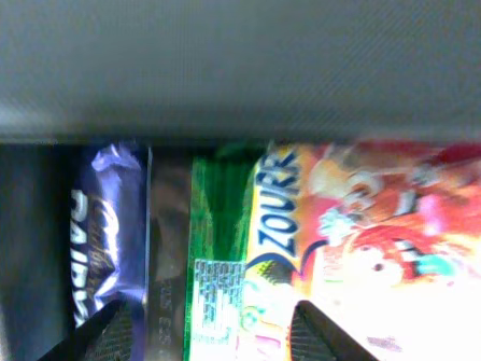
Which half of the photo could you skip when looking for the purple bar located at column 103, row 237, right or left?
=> right
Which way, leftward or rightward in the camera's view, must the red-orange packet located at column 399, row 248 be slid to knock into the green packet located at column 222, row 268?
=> leftward
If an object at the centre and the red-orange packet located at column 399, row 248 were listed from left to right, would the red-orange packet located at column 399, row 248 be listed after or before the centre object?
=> after
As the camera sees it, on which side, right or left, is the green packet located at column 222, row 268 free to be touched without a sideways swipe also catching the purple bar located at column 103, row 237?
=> right
